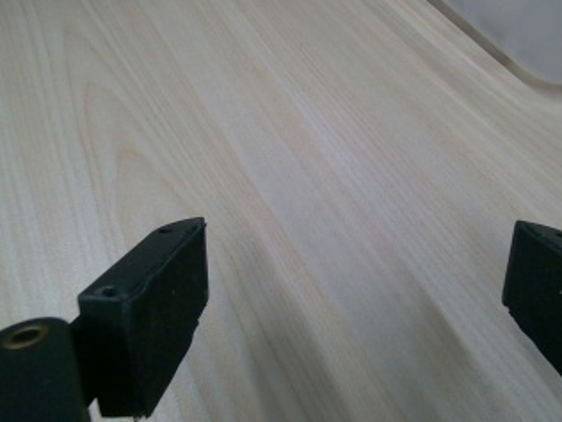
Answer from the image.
Input: From this vantage point, how far off is the surface at (137, 111) (meters)? A rough figure will do.
Output: 0.17
Input: How far is the surface at (473, 234) from where the picture was taken (meters)? A rough figure will do.
Output: 0.13
Input: Could you estimate how far the surface at (482, 212) is from the camera (meters)? A rough figure will do.
Output: 0.13
Input: What's the distance from my viewpoint to the surface at (168, 396) (meters)? A rough figure will do.
Output: 0.12
